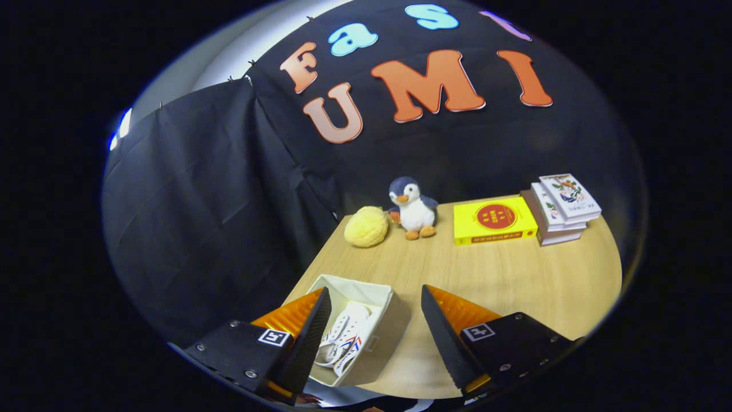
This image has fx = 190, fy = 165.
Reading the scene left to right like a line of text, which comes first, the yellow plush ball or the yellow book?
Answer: the yellow plush ball
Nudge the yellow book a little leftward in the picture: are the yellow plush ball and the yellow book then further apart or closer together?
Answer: closer together
